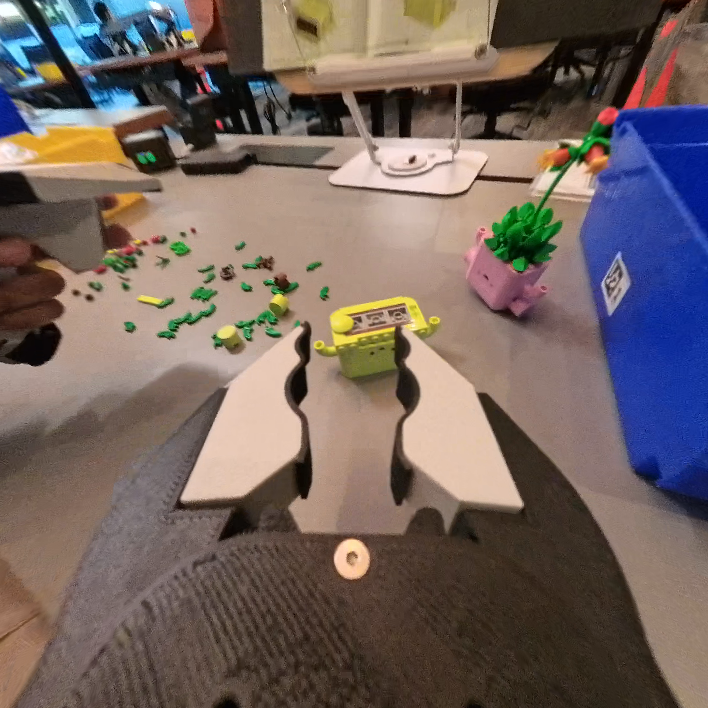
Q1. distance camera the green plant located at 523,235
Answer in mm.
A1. Somewhere near 209 mm.

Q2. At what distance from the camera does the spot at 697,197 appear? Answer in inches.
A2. The camera is 10.6 in from the spot at 697,197.

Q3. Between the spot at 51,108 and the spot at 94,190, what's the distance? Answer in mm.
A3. About 5299 mm, straight-line.

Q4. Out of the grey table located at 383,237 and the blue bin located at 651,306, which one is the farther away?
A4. The grey table is the farther one.

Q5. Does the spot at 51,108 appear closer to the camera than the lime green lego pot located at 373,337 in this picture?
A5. No

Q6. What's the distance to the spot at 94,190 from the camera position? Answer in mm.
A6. 173 mm, roughly.

